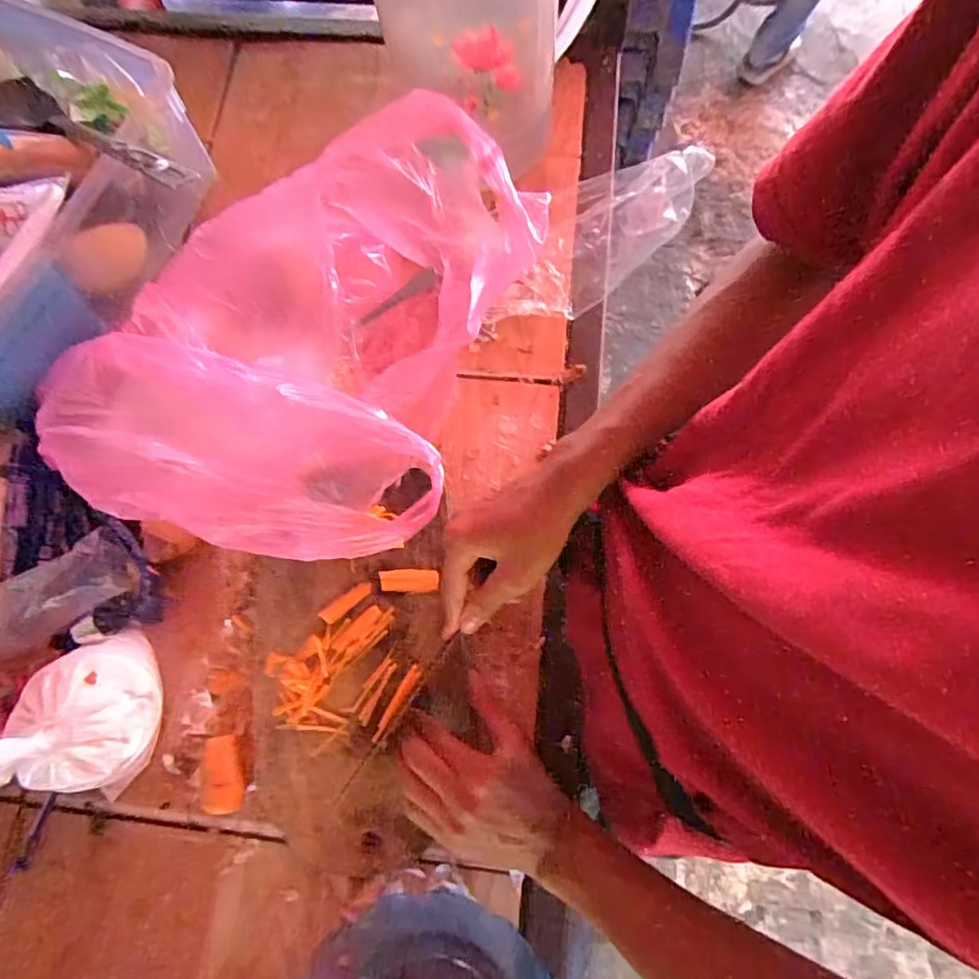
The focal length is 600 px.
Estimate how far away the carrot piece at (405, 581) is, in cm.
49.1
